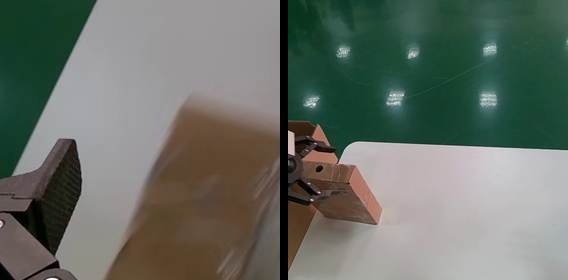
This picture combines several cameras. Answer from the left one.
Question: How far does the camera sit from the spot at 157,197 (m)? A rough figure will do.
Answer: ~0.18 meters.

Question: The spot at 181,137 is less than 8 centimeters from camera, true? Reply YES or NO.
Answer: NO.

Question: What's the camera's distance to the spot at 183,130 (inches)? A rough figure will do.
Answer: ~7 inches.

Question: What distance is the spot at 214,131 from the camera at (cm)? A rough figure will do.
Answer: ~18 centimeters.

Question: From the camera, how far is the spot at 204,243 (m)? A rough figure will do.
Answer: ~0.17 meters.

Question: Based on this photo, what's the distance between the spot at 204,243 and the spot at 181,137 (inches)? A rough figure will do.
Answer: ~2 inches.

